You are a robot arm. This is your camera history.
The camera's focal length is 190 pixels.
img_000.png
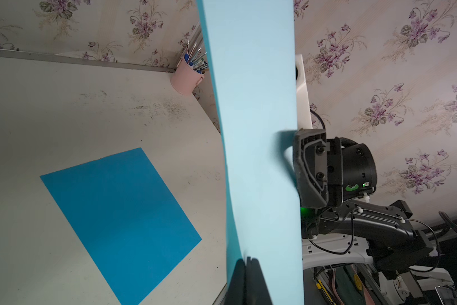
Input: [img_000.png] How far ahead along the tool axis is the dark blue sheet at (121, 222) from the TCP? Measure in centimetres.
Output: 25.3 cm.
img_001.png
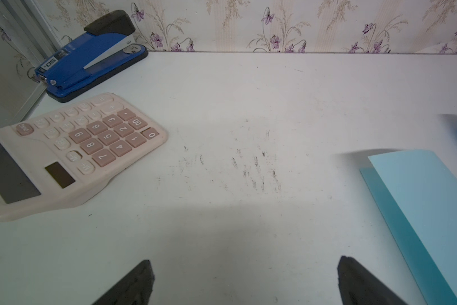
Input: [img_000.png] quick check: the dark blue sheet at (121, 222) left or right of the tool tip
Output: Left.
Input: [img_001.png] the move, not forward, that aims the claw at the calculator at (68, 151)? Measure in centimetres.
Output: Left 18.3 cm; up 0.8 cm.
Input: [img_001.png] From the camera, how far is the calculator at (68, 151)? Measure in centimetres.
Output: 19.3 cm.
